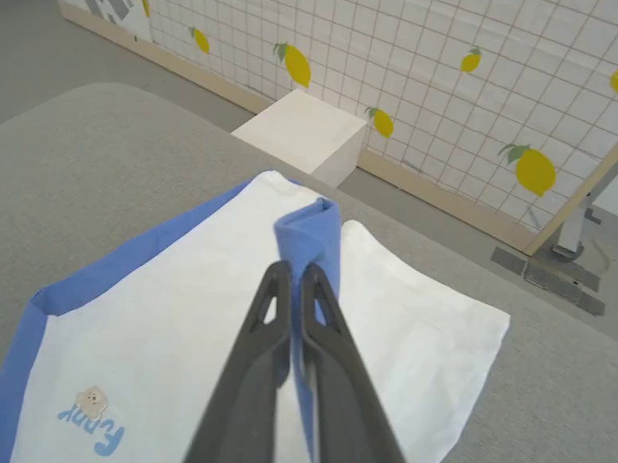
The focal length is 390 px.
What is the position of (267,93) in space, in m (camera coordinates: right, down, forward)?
(-0.116, -0.389, 1.111)

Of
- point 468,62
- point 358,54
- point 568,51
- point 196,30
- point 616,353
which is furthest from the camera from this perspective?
point 196,30

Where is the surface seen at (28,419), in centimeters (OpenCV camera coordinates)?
(-21.9, 14.8, 28.5)

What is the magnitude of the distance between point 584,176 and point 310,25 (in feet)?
2.109

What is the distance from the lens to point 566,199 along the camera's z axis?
2.651ft

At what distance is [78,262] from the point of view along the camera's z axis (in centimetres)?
37.5

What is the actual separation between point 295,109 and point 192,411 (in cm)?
82.2

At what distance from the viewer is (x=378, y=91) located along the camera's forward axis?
904mm

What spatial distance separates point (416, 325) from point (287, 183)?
20.8 cm

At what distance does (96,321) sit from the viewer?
0.333 metres

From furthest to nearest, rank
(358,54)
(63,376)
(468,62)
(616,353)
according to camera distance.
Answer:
(358,54)
(468,62)
(616,353)
(63,376)

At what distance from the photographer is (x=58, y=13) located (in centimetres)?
157.6

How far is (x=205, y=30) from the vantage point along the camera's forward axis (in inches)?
43.16

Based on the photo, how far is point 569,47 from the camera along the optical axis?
65.4cm

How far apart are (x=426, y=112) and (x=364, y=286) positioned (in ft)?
1.995

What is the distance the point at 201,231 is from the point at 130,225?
0.262 ft

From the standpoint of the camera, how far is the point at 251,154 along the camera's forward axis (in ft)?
1.732

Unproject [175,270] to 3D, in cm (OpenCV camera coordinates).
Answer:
(-12.9, 3.9, 37.2)

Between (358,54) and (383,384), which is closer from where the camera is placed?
(383,384)

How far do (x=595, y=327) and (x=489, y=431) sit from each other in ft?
2.258

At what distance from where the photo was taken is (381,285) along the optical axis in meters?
0.392

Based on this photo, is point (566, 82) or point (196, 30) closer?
point (566, 82)

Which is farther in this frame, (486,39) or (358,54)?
(358,54)
